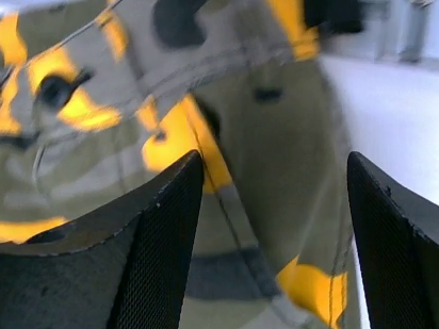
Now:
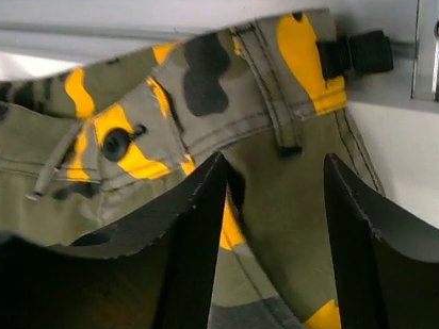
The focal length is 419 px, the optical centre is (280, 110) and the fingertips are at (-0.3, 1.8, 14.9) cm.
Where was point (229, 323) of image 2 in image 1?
[202, 273]
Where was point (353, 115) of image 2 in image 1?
[326, 67]
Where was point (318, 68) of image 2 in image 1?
[299, 12]
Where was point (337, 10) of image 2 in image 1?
out of view
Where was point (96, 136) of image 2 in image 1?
[29, 83]
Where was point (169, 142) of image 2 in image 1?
[126, 85]
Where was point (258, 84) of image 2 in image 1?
[238, 20]
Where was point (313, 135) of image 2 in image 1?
[291, 81]
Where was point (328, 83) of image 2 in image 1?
[307, 30]
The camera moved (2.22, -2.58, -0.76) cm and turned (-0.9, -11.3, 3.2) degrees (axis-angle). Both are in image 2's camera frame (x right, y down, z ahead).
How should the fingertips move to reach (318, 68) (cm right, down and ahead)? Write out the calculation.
Match in image 1: (299, 12)
Lens distortion: small
Corrected for the turn = (299, 12) rotated by (0.9, 11.3, -3.2) degrees = (378, -1)
Parallax in y = -1 − 68 = -69 px
Pixels from centre = -1 − 110 = -111 px
Depth = (focal length × move down − pixels from centre × move ahead) ÷ parallax = (419 × (-2.58) − (-111) × (-0.76)) ÷ (-69) = (-1081.02 − 84.36) ÷ (-69) = -1165.38 ÷ (-69) = 16.9 cm
Right of the camera = (x − centre x) × depth ÷ focal length = (318 − 280) × 16.9 ÷ 419 = 1.5 cm
Down from the camera = (y − centre y) × depth ÷ focal length = (68 − 110) × 16.9 ÷ 419 = -1.7 cm
Offset = (right, down, depth) − fingertips = (1.5, -1.7, 16.9) − (-0.3, 1.8, 14.9) = (1.8, -3.5, 2.0) cm
Is that point where the fingertips would close? no
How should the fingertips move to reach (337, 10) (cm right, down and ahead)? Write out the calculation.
Match in image 1: out of view, so can't triangulate
Depth by eye ≈ 20.3 cm
Right of the camera = (x − centre x) × depth ÷ focal length = (337 − 280) × 20.3 ÷ 419 = 2.8 cm
Down from the camera = (y − centre y) × depth ÷ focal length = (10 − 110) × 20.3 ÷ 419 = -4.8 cm
Offset = (right, down, depth) − fingertips = (2.8, -4.8, 20.3) − (-0.3, 1.8, 14.9) = (3.1, -6.6, 5.4) cm
Is that point where the fingertips would close? no
